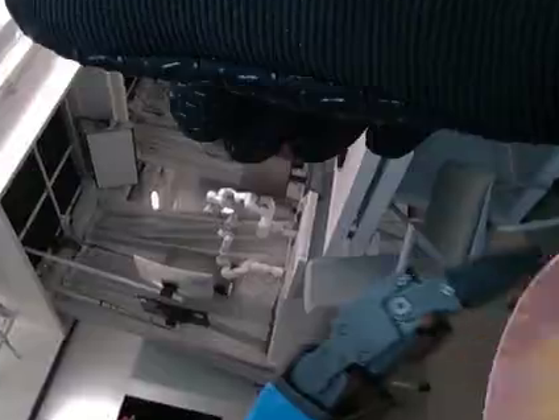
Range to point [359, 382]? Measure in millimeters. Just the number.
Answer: 215
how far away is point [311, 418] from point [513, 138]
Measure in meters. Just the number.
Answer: 0.156
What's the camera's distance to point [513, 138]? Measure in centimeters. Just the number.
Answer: 9.1
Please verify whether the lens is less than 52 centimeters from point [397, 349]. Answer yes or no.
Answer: Yes
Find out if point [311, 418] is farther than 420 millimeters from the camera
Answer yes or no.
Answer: No
